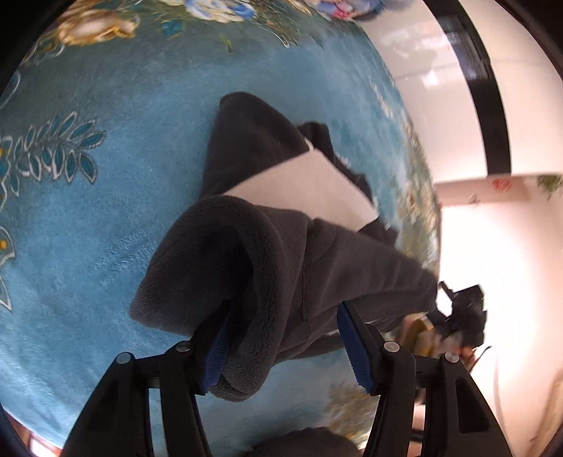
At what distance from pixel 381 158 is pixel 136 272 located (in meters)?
0.578

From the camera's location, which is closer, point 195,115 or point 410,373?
point 410,373

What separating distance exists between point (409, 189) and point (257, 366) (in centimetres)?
81.5

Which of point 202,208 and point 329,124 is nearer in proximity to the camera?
point 202,208

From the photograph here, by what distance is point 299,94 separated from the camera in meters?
0.285

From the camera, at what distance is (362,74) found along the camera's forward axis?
1.710 ft

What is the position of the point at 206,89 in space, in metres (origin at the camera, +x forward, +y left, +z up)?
(0.175, 0.084, 0.169)

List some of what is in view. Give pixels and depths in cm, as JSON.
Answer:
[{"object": "white panel", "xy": [310, 186], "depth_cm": 20.1}, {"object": "dark grey fleece garment", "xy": [274, 246], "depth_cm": 9.2}, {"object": "blue floral bedspread", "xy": [106, 211], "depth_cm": 11.7}]

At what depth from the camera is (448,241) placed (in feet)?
8.040

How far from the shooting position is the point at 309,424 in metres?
0.261

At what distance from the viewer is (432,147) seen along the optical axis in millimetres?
1331

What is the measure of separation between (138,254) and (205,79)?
0.196m

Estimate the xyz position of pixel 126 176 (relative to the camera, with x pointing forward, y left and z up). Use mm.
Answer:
(128, 122, 55)

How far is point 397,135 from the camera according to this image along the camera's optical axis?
26.58 inches

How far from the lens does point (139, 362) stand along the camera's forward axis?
65 millimetres

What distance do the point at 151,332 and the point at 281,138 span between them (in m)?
0.205

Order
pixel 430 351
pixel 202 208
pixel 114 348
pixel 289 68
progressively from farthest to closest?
1. pixel 430 351
2. pixel 289 68
3. pixel 114 348
4. pixel 202 208

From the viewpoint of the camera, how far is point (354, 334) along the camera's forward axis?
0.087 metres
